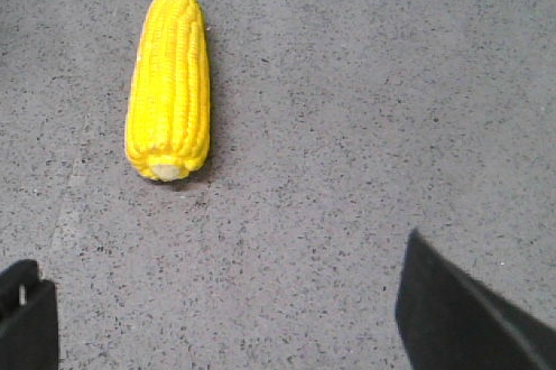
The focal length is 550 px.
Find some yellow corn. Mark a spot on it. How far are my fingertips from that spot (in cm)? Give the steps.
Where the fingertips would meet: at (226, 295), depth ≈ 11.7 cm
Yellow corn: at (167, 114), depth ≈ 32.1 cm
Ahead = object depth − fingertip depth = 32.1 − 11.7 = 20.4 cm
Right of the fingertips ≈ -2.9 cm
Down from the fingertips ≈ -4.9 cm
Straight-line distance = √(ahead² + right² + down²) = √(20.4² + (-2.9)² + (-4.9)²) = 21.2 cm
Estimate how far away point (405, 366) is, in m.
0.273
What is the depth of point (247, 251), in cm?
31.4
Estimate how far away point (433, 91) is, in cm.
39.0
